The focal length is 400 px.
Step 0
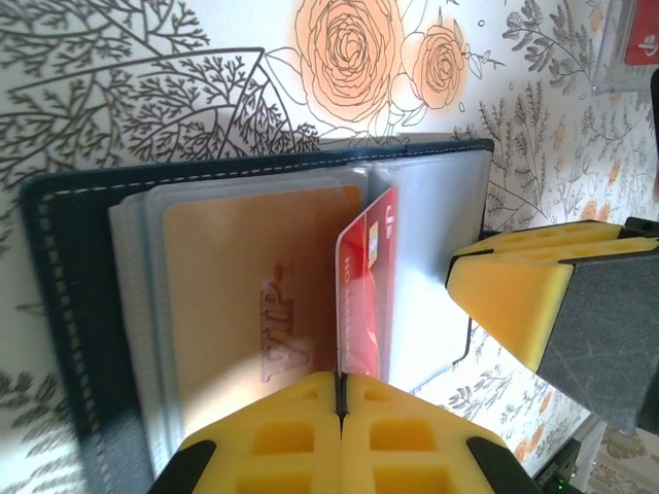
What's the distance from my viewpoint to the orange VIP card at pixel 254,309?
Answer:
approximately 4.0 inches
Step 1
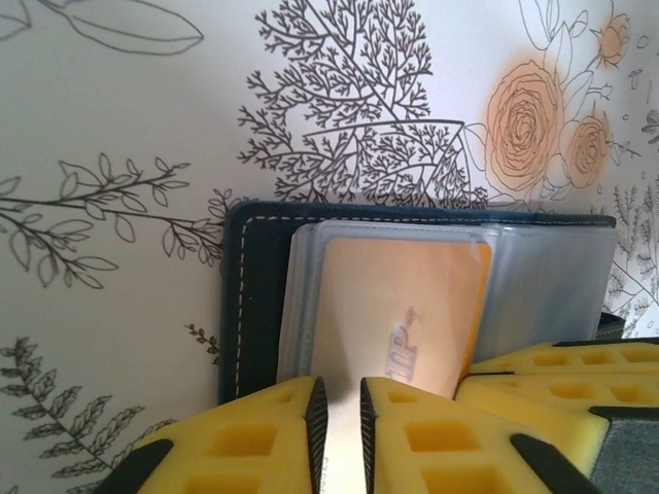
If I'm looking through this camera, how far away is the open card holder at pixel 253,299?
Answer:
approximately 3.3 inches
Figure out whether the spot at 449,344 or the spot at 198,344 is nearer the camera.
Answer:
the spot at 198,344
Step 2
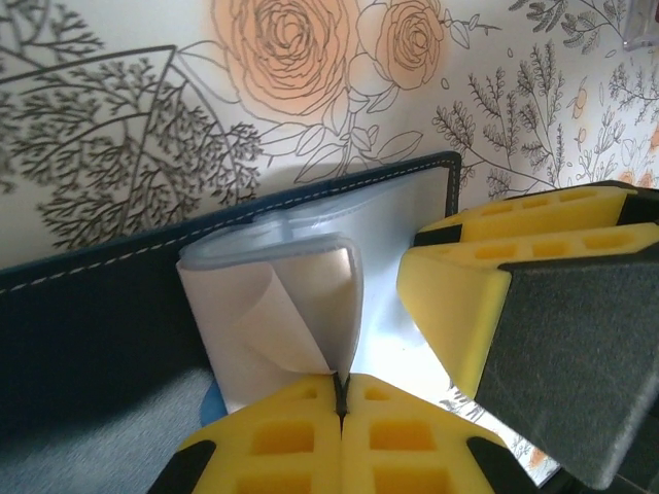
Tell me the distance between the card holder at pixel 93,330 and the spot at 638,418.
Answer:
approximately 4.6 inches
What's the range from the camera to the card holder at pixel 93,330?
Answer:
approximately 3.3 inches
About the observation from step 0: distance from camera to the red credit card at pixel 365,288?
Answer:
approximately 4.4 inches
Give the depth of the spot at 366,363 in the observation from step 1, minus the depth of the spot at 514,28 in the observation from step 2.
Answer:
-1.8 inches
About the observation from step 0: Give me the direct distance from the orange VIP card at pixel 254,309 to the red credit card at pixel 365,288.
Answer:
approximately 1.2 inches
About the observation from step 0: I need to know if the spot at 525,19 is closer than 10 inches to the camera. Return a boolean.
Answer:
true
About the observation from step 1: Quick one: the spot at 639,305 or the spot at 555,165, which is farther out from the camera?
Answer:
the spot at 639,305
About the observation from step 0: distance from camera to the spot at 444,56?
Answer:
approximately 5.4 inches
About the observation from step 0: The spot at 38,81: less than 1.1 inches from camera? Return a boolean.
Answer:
false
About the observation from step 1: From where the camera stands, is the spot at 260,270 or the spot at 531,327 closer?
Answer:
the spot at 260,270
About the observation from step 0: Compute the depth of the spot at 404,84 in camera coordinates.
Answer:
approximately 5.0 inches
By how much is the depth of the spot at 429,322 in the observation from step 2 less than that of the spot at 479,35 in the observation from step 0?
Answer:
1.4 inches
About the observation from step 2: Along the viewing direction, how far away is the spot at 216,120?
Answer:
approximately 3.6 inches
